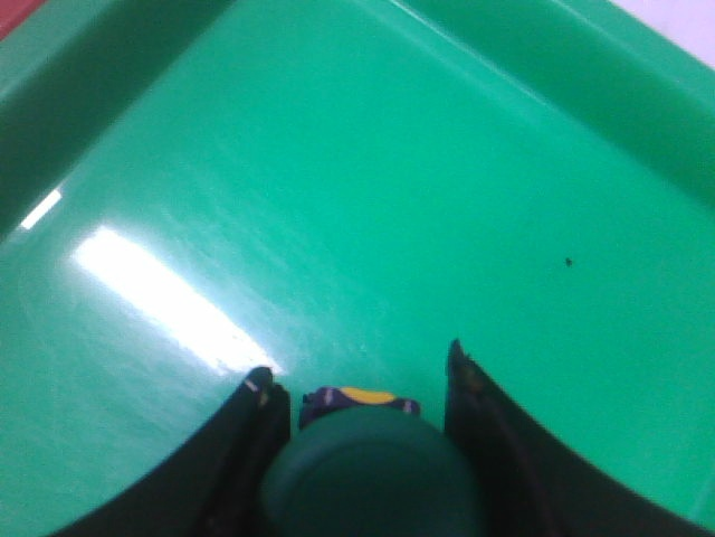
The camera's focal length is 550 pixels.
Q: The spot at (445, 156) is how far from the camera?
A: 7.5 inches, roughly.
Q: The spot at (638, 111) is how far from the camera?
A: 7.3 inches, roughly.
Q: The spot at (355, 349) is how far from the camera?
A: 6.7 inches, roughly.
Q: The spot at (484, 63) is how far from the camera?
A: 7.9 inches, roughly.
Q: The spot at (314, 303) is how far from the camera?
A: 6.8 inches, roughly.
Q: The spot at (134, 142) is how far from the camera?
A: 6.9 inches, roughly.
